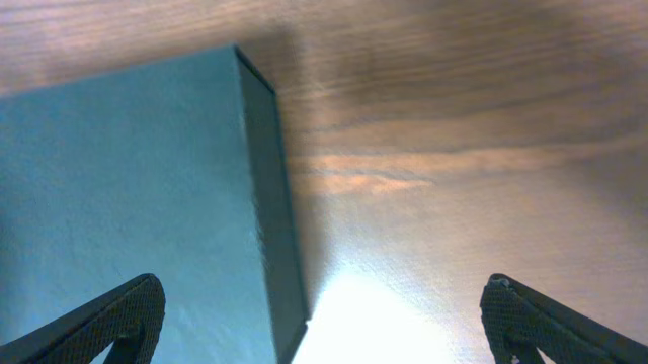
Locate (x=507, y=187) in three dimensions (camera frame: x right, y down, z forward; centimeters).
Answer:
(13.2, 0.5, 23.0)

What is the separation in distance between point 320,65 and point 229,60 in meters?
0.097

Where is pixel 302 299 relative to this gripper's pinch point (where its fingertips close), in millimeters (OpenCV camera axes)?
(-14, 53, 147)

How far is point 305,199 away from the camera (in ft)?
0.824

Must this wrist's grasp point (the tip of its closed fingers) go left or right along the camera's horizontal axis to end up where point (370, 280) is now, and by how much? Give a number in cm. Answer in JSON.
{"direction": "right", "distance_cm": 3.6}

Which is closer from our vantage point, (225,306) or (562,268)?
(225,306)

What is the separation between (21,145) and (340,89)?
8.12 inches

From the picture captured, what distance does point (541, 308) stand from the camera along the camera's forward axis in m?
0.072

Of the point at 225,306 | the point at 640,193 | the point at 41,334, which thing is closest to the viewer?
the point at 41,334

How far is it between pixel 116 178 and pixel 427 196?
0.199 meters

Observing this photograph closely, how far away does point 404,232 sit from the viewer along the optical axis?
0.785ft

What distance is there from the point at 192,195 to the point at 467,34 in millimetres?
220

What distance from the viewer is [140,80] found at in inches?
7.19

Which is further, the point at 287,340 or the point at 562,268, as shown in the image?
the point at 562,268

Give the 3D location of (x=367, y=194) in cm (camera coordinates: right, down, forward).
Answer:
(3.4, 1.0, 24.5)

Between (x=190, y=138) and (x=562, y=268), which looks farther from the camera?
(x=562, y=268)

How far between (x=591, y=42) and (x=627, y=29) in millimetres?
23

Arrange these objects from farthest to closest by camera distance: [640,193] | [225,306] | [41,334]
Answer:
[640,193], [225,306], [41,334]

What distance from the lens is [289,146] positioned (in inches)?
10.04

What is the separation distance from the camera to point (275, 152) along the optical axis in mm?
234

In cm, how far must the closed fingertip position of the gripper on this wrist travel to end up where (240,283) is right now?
8.5

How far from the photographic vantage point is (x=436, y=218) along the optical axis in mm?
236

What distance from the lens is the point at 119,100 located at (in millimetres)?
184

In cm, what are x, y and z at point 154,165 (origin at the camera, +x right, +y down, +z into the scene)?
(-9.1, -0.8, 17.8)

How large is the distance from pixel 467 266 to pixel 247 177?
166mm

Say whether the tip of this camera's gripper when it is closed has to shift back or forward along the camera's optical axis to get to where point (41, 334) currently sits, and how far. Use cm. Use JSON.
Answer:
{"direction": "back", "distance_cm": 3.4}

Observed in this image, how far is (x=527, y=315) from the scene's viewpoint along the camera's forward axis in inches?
3.00
